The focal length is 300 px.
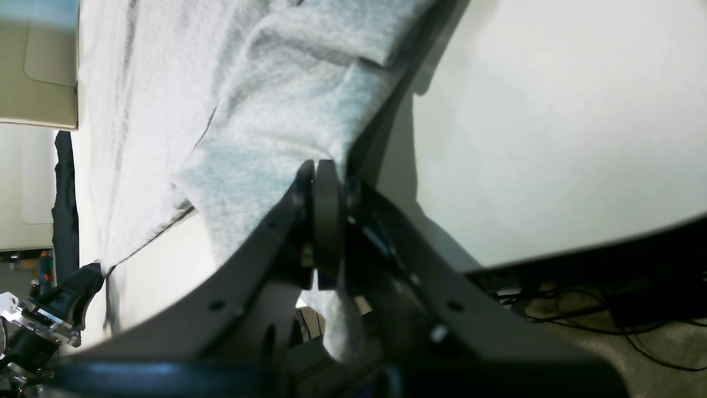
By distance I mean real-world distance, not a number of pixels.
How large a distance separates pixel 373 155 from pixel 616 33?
6.7 centimetres

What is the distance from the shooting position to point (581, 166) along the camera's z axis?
70mm

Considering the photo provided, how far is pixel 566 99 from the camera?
7.1 centimetres

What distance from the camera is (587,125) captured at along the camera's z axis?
0.224 feet

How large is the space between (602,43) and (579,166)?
0.03 metres

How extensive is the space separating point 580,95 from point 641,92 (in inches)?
0.41

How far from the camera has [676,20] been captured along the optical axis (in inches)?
2.29

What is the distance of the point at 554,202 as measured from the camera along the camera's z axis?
0.07 meters

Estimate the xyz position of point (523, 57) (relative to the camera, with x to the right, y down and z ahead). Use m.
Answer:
(0.043, -0.036, 0.076)

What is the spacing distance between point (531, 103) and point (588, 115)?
1.2 cm

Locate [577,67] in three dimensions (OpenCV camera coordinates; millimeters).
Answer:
(51, -30, 69)

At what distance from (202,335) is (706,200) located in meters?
0.10

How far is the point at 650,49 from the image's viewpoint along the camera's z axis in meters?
0.06

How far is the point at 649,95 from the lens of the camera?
0.06m

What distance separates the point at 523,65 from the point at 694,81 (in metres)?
0.03

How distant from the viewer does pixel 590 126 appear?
68 millimetres

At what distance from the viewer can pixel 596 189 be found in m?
0.07

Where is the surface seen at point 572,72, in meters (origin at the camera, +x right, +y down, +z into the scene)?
(0.051, -0.030, 0.070)
